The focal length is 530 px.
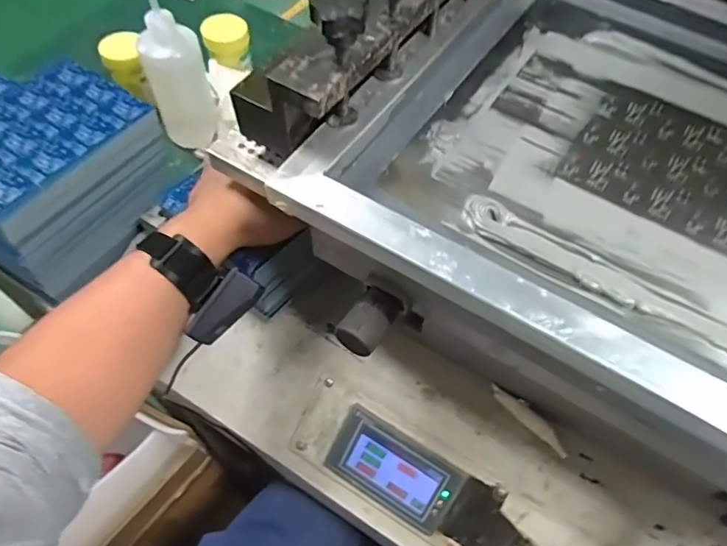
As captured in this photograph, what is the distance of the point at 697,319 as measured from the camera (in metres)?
0.336

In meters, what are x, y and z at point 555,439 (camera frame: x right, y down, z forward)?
(0.187, 0.163, 0.494)

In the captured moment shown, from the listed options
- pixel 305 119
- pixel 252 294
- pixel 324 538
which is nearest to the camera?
pixel 305 119

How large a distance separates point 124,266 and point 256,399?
24.4 cm

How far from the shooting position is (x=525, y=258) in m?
0.360

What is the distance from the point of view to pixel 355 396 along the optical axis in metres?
0.555

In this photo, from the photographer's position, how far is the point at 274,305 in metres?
0.549

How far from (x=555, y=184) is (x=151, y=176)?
457 mm

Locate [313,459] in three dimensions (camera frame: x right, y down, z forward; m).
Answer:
(-0.057, 0.213, 0.581)

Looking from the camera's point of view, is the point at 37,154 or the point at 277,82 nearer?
the point at 277,82

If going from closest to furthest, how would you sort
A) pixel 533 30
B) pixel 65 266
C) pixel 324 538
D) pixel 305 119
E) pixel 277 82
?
1. pixel 277 82
2. pixel 305 119
3. pixel 533 30
4. pixel 65 266
5. pixel 324 538

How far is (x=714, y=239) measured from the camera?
14.77 inches

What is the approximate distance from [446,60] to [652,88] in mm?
181

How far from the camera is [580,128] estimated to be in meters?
0.433

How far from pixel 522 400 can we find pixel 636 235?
214 millimetres

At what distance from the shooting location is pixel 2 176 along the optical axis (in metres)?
0.523

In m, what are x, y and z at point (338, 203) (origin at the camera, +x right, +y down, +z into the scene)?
(-0.016, -0.045, 0.358)

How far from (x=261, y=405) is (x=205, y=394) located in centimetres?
8.5

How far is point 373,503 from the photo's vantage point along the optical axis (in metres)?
0.559

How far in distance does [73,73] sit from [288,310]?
34.9 centimetres

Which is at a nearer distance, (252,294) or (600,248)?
(600,248)

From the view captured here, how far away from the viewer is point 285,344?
58.3cm

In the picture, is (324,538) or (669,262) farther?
(324,538)
